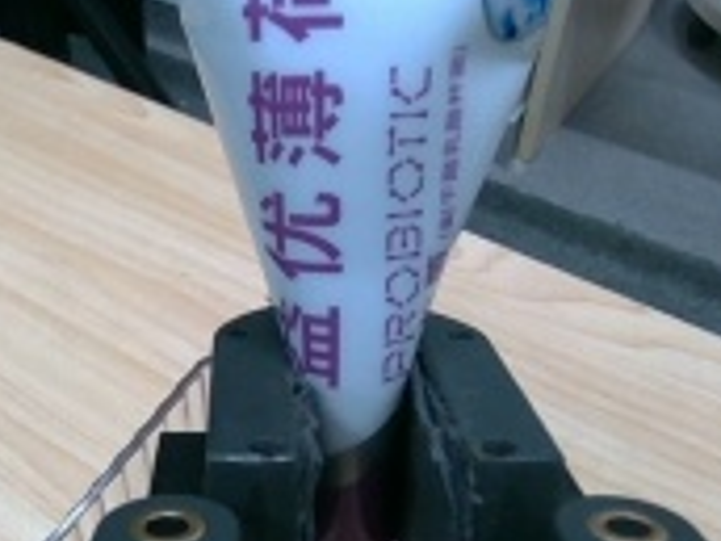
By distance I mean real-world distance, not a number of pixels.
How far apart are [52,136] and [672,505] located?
0.302 m

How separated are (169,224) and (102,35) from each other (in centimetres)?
106.5

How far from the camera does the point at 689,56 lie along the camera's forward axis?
5.693ft

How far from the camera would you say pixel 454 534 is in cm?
7.8

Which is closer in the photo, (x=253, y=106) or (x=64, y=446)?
(x=253, y=106)

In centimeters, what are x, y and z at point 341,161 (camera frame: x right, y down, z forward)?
(-0.2, -0.9, 7.6)

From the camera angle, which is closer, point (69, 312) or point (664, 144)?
point (69, 312)

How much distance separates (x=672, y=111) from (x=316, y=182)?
1.617 meters

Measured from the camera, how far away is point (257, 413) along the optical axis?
81 millimetres

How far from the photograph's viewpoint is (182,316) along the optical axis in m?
0.335

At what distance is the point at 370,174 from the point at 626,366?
280 mm

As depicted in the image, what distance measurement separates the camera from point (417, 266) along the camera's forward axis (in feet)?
0.273

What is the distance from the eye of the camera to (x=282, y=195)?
7.8 centimetres

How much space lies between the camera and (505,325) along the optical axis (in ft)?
1.140

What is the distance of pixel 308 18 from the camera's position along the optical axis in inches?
2.75

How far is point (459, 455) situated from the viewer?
80 mm

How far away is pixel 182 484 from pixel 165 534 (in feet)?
0.043

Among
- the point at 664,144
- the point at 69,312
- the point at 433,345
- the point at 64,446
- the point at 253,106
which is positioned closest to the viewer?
the point at 253,106

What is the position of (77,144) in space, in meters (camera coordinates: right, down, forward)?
(-0.130, -0.058, 0.410)

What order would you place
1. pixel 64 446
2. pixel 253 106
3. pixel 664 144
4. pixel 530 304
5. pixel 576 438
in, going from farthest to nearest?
pixel 664 144 > pixel 530 304 > pixel 576 438 > pixel 64 446 > pixel 253 106

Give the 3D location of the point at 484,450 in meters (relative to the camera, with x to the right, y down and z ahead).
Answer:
(0.010, 0.015, 0.078)

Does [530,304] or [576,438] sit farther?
[530,304]

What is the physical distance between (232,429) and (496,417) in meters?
0.024
